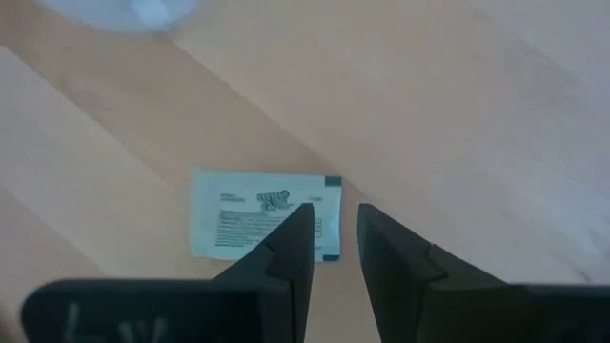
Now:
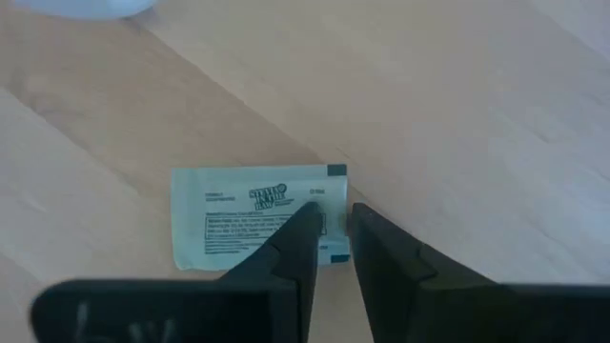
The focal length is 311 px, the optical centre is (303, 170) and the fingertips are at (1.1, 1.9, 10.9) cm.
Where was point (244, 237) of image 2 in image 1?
[250, 234]
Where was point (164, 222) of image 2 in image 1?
[185, 215]
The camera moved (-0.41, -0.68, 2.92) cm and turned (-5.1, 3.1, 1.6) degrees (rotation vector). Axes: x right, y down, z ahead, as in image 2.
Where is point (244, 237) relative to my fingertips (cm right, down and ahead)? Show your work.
Same point in image 1: (250, 234)
Lens distortion: small
Without the rotation = (250, 234) rotated by (5.1, -3.1, -1.6) degrees = (235, 208)
Shift in y = 208 − 237 = -29 px
Pixels from centre = 208 − 170 = 38 px
Depth = (focal length × move down − pixels from centre × move ahead) / shift = (311 × (-0.68) − 38 × 2.92) / (-29) = (-211.48 − 110.96) / (-29) = -322.44 / (-29) = 11.1 cm
Right of the camera = (x − centre x) × depth / focal length = (244 − 303) × 11.1 / 311 = -2.1 cm
Down from the camera = (y − centre y) × depth / focal length = (237 − 170) × 11.1 / 311 = 2.4 cm
Offset = (right, down, depth) − fingertips = (-2.1, 2.4, 11.1) − (1.1, 1.9, 10.9) = (-3.2, 0.5, 0.2) cm
Would closing now pinch that exact spot? maybe
